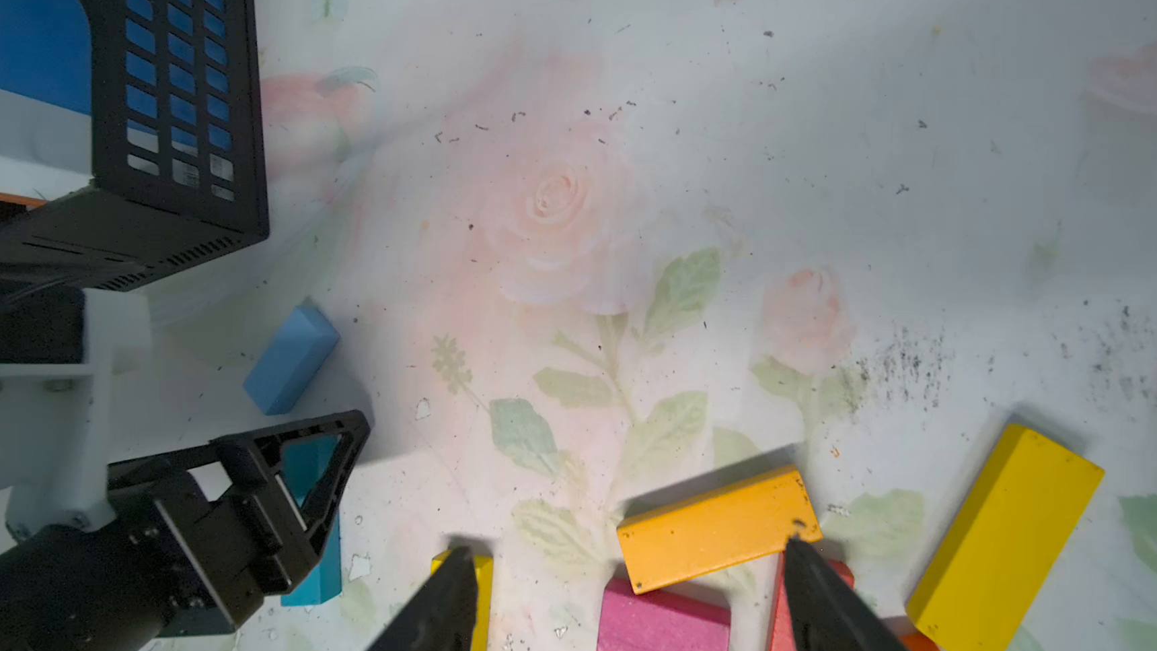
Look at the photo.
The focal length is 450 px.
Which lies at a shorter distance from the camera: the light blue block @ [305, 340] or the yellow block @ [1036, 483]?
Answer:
The yellow block, I think.
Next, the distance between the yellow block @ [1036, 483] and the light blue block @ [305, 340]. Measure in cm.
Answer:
They're about 37.7 cm apart.
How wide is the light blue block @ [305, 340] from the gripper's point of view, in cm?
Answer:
About 3.4 cm.
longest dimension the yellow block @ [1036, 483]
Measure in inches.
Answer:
My estimate is 3.5 in.
